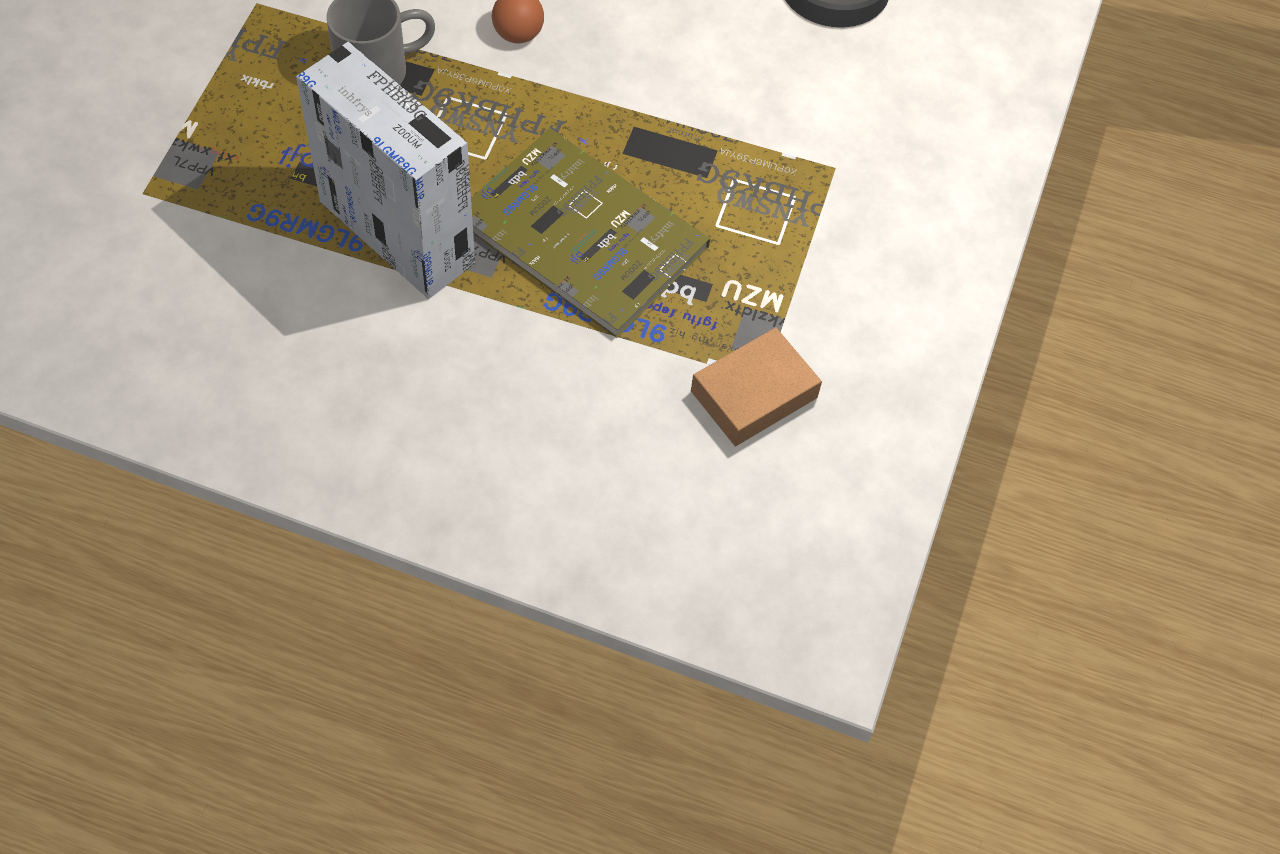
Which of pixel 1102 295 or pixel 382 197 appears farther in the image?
pixel 1102 295

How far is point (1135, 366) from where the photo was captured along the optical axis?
8.471 feet

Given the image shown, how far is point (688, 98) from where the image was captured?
1792 mm

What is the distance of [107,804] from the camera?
2.169 metres

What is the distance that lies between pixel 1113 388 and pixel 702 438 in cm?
118.3

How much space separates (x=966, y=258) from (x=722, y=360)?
0.984 ft

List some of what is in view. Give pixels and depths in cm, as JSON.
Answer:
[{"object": "ball", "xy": [518, 19], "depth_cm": 177.3}]

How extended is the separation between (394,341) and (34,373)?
0.341 metres

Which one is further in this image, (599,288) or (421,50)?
(421,50)

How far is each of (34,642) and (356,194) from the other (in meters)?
1.006

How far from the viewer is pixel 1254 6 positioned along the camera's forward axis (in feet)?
9.746

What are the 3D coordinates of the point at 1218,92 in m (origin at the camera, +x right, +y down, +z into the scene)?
(0.995, -0.575, 2.867)

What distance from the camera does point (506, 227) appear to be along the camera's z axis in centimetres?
167.7

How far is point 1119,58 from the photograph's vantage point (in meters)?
2.894

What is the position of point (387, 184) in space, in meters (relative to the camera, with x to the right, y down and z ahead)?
(-0.233, -0.224, 1.537)

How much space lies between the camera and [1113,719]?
2.295 m

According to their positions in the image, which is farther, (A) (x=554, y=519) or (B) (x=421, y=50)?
(B) (x=421, y=50)

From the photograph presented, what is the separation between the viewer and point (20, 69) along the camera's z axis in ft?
5.794
